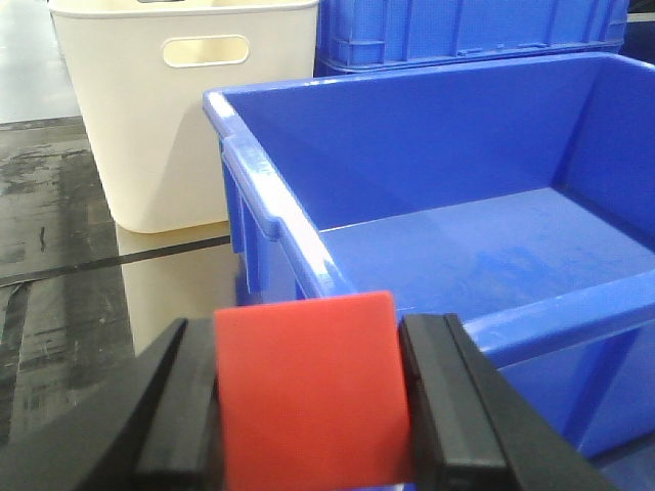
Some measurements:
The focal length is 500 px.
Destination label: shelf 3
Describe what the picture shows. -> A gripper holds a red block in front of an empty blue bin, with a cream container and another blue container behind it.
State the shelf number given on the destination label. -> The shelf number is 3.
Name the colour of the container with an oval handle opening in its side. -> The container is cream.
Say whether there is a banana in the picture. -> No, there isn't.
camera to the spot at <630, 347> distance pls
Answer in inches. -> Somewhere near 10.1 inches.
